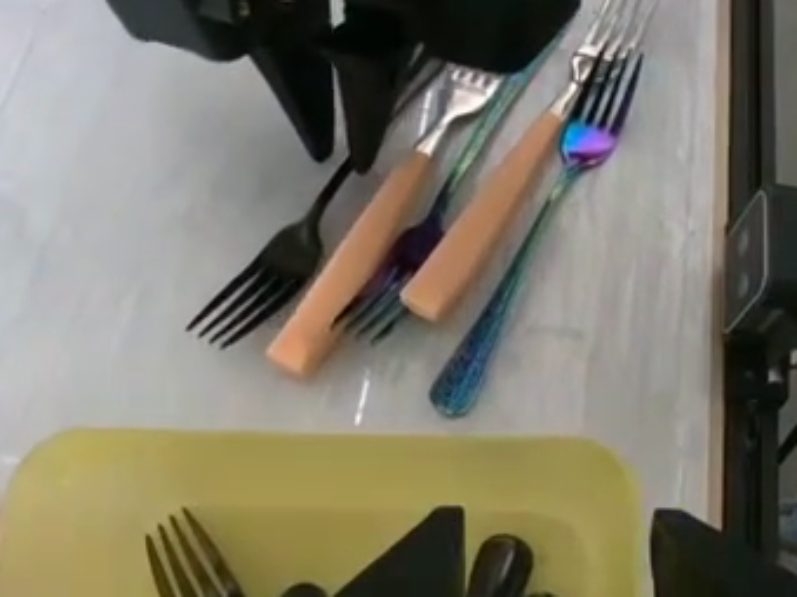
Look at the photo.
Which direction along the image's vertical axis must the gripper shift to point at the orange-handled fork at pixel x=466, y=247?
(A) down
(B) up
(B)
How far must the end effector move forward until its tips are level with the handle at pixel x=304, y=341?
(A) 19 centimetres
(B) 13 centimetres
(A)
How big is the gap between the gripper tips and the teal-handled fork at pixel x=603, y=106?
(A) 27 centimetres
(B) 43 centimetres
(A)
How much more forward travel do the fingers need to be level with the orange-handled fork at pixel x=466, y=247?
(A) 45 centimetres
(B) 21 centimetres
(B)
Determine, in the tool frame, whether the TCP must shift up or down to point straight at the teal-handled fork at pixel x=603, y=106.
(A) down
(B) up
(B)
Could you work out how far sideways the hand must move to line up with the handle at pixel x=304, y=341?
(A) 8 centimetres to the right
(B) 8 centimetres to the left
(B)
